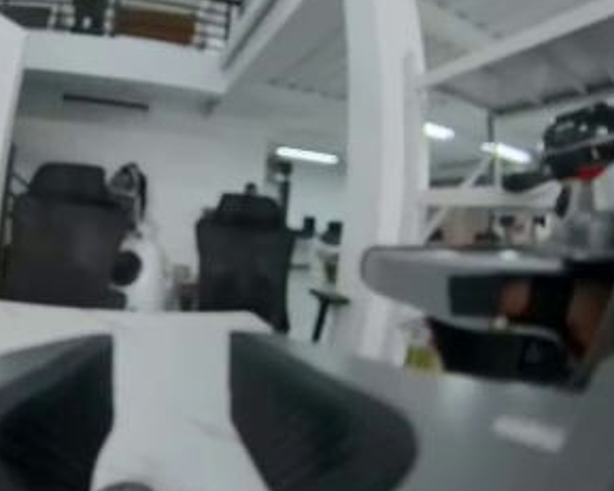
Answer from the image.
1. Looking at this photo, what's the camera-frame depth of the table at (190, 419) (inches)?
About 15.8 inches
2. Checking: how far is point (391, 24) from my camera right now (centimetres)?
About 119.1 centimetres
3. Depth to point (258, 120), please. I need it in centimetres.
About 455.7 centimetres
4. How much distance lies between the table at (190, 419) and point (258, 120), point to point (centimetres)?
About 467.7 centimetres
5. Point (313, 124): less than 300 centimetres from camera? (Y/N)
N
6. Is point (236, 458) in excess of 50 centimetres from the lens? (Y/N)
N
